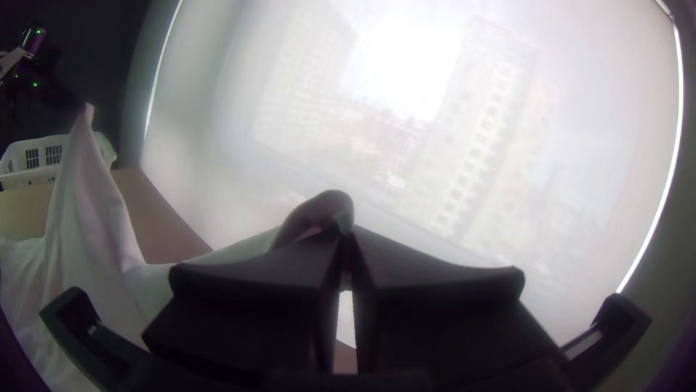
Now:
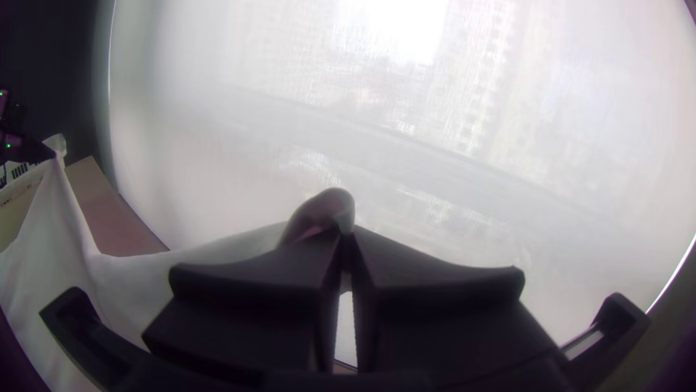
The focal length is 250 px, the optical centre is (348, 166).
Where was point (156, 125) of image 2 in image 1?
[201, 160]
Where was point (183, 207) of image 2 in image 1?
[211, 226]
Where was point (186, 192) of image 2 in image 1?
[218, 215]
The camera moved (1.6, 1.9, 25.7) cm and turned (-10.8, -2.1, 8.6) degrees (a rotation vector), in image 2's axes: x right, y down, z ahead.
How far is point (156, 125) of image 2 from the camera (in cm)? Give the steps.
Match in image 1: (201, 160)
Lens distortion: too large to triangulate
Depth by eye ≈ 50.1 cm
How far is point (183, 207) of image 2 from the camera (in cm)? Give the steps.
Match in image 1: (211, 226)
Lens distortion: too large to triangulate
Depth by eye ≈ 55.6 cm
